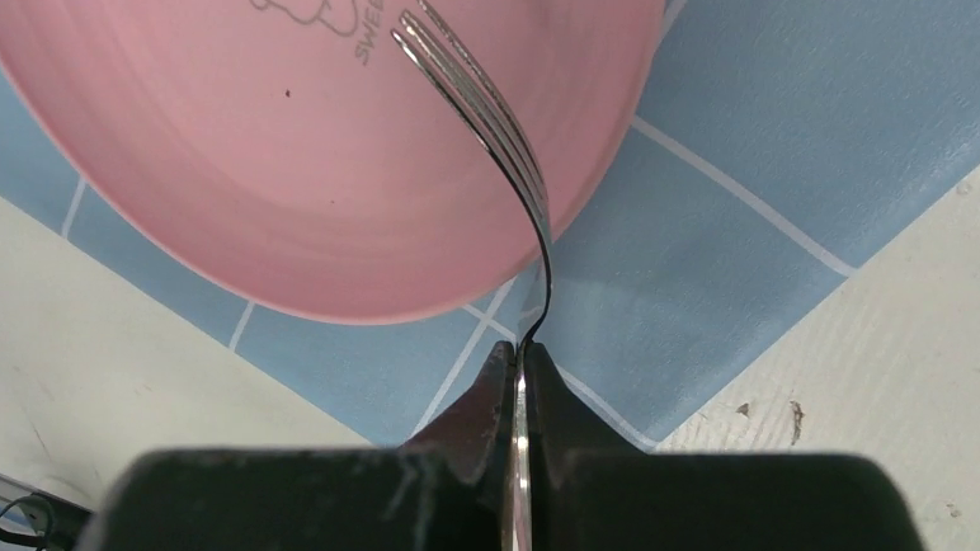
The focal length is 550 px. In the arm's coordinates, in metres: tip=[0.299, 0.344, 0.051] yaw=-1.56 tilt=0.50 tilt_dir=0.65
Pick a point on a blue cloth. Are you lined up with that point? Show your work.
Blue cloth: at (842, 86)
Going straight down, the gripper lands at: (554, 295)
Error right in the picture ≈ 0.068 m
Error up in the picture ≈ 0.066 m
Picture right, in the arm's axes = (cos(yaw), sin(yaw)) = (cos(-1.56), sin(-1.56)) = (0.011, -1.000)
Picture up, in the arm's axes = (-sin(yaw), cos(yaw)) = (1.000, 0.011)
Move = error right × picture right + error up × picture up = 0.068 × (0.011, -1.000) + 0.066 × (1.000, 0.011) = (0.067, -0.067) m
Goal = tip + move = (0.299, 0.344) + (0.067, -0.067) = (0.366, 0.277) m
Distance to move = √(0.067² + (-0.067)²) = 0.095 m
Lined up (within 0.02 m)? 0.095 ≥ 0.02, so no
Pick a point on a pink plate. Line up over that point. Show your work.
Pink plate: at (232, 102)
Going straight down, the gripper lands at: (554, 295)
Error right in the picture ≈ -0.099 m
Error up in the picture ≈ 0.057 m
Picture right, in the arm's axes = (cos(yaw), sin(yaw)) = (cos(-1.56), sin(-1.56)) = (0.011, -1.000)
Picture up, in the arm's axes = (-sin(yaw), cos(yaw)) = (1.000, 0.011)
Move = error right × picture right + error up × picture up = -0.099 × (0.011, -1.000) + 0.057 × (1.000, 0.011) = (0.056, 0.100) m
Goal = tip + move = (0.299, 0.344) + (0.056, 0.100) = (0.355, 0.444) m
Distance to move = √(0.056² + 0.100²) = 0.115 m
Lined up already (within 0.02 m)? 0.115 ≥ 0.02, so no
